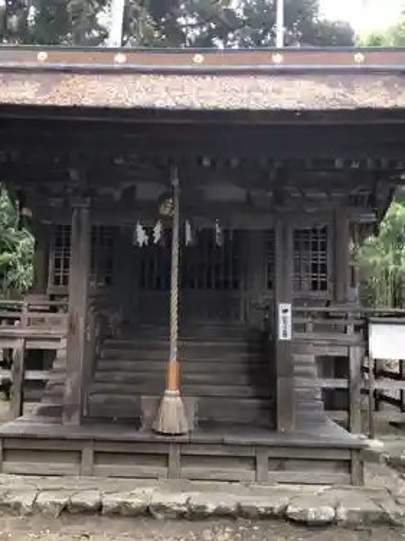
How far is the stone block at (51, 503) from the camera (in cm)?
552.3
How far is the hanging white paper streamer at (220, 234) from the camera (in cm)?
698.4
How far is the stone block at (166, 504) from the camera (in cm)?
548.8
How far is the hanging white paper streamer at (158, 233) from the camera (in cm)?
679.3
